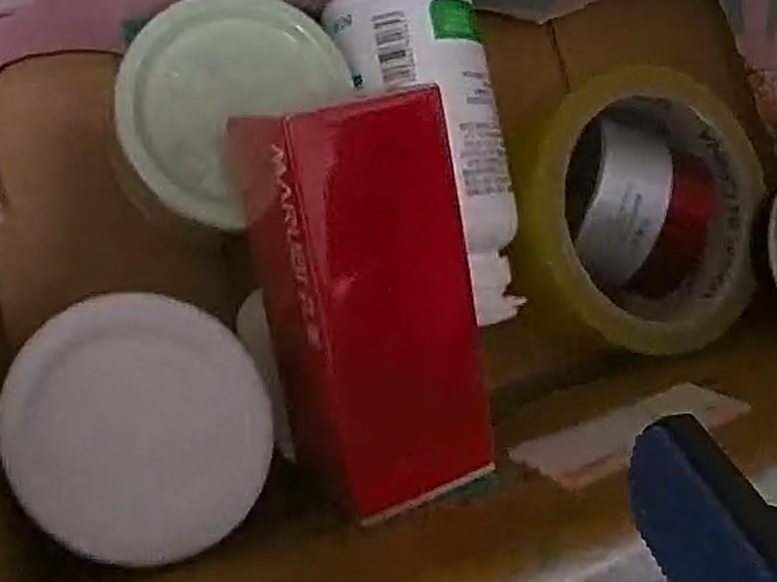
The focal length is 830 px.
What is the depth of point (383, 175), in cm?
16.9
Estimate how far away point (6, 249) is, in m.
0.231
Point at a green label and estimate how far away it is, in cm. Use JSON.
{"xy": [452, 16], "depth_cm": 23.2}
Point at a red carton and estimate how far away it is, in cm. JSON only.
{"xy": [354, 224], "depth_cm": 16.7}
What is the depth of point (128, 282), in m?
0.237
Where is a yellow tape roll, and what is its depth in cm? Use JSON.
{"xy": [669, 101], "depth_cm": 24.5}
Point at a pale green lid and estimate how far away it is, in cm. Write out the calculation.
Location: (212, 59)
Opposite edges: (145, 185), (291, 6)
Apparent span = √((291 - 145)² + (185 - 6)²) = 231 px
True span ≈ 6.3 cm
Distance from the camera = focal length · true span / apparent span = 830 · 6.3 / 231 = 22.6 cm
